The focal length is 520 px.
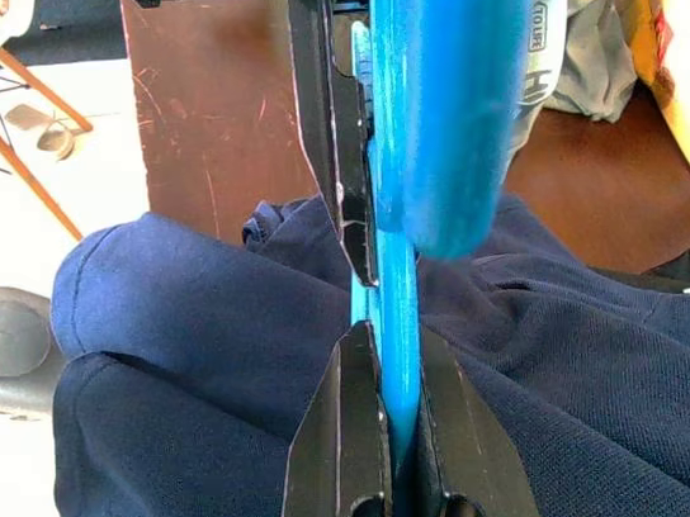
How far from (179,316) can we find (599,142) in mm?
361

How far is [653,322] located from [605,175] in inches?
7.47

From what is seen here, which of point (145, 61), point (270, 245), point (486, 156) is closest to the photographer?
point (486, 156)

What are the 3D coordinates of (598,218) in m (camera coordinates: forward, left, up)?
(0.372, -0.185, 0.029)

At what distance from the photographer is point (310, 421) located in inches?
2.95

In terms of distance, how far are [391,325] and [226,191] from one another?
28.5cm

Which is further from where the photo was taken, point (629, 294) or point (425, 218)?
point (629, 294)

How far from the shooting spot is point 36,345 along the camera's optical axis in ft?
1.08

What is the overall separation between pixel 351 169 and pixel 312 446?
58 millimetres

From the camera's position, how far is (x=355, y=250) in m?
0.12

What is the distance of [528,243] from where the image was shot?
31.0 centimetres

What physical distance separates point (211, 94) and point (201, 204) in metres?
0.10

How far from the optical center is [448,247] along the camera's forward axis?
66 millimetres

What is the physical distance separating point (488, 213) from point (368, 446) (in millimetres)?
35

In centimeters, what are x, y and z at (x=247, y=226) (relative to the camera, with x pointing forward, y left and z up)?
(30.7, 5.8, 1.9)

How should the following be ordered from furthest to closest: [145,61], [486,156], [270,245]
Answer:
1. [145,61]
2. [270,245]
3. [486,156]

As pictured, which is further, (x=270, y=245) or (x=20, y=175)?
(x=20, y=175)

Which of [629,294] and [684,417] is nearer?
[684,417]

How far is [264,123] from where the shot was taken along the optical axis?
0.38m

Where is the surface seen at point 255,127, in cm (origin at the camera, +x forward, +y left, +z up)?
(37.5, 6.5, 9.6)

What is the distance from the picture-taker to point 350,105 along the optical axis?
10.5 cm

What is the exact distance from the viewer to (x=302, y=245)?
0.28 metres

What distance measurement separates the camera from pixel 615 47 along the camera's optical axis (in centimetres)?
43.6
